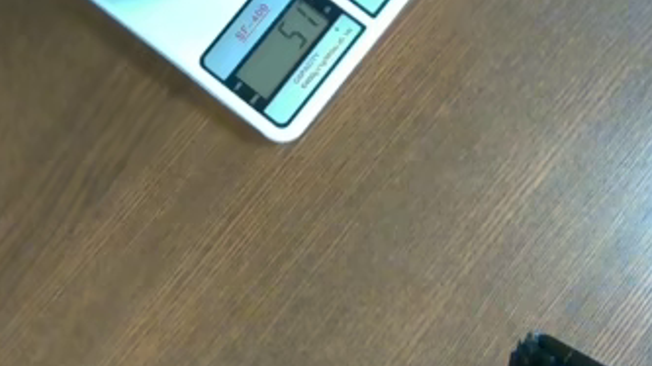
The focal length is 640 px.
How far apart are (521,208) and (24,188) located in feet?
0.833

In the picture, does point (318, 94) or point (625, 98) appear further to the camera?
point (625, 98)

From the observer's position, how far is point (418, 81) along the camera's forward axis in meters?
0.336

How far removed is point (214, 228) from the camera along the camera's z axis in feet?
1.054

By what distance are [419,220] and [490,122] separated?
6.1 cm

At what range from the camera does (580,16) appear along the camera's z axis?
345mm

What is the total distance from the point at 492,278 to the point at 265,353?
115mm

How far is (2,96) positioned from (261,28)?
149 mm

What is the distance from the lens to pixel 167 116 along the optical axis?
1.077 ft

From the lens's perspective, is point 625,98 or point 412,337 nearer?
point 412,337

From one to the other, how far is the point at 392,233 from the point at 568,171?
9.1cm

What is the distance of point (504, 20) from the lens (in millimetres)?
343

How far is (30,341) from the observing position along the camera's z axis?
0.309m

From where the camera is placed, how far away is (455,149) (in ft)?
1.090

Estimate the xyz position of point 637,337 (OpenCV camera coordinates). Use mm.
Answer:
(141, 70, 324)

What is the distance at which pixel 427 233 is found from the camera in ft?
1.069

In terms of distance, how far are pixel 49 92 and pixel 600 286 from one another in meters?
0.294

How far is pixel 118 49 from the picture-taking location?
1.090 feet

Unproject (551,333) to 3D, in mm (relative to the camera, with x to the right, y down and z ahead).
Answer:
(103, 70, 323)

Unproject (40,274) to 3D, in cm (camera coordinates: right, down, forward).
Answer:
(-14.8, 4.8, 31.4)
